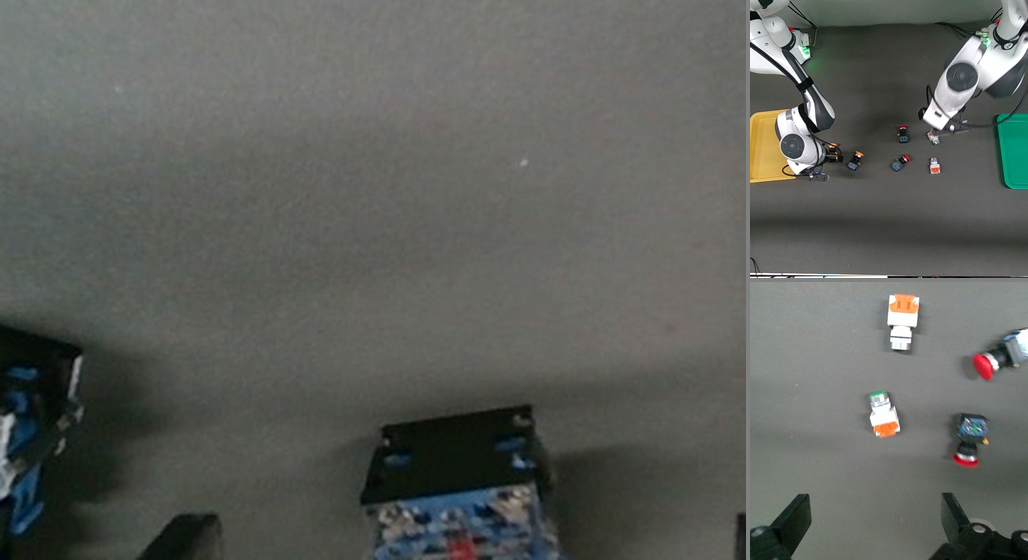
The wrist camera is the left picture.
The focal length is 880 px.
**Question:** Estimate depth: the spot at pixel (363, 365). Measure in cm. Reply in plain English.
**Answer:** From where the picture was taken, the spot at pixel (363, 365) is about 18.4 cm away.

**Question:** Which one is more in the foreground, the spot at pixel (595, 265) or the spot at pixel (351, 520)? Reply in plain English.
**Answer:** Looking at the spot at pixel (595, 265) and the spot at pixel (351, 520), what sits nearer the lens is the spot at pixel (595, 265).

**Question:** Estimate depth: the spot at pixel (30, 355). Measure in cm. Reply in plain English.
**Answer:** The camera sees the spot at pixel (30, 355) at a depth of 18.2 cm.

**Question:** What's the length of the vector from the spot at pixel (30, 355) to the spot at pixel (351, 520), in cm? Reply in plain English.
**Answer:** From the spot at pixel (30, 355) to the spot at pixel (351, 520) it is 7.4 cm.

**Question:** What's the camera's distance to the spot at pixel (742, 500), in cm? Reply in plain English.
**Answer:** The spot at pixel (742, 500) is at a depth of 18.5 cm.

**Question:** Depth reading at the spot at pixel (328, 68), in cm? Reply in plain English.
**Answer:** The spot at pixel (328, 68) lies at roughly 16.2 cm from the camera.

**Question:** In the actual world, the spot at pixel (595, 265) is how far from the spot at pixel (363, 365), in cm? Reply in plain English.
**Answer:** The distance of the spot at pixel (595, 265) from the spot at pixel (363, 365) is about 5.2 cm.

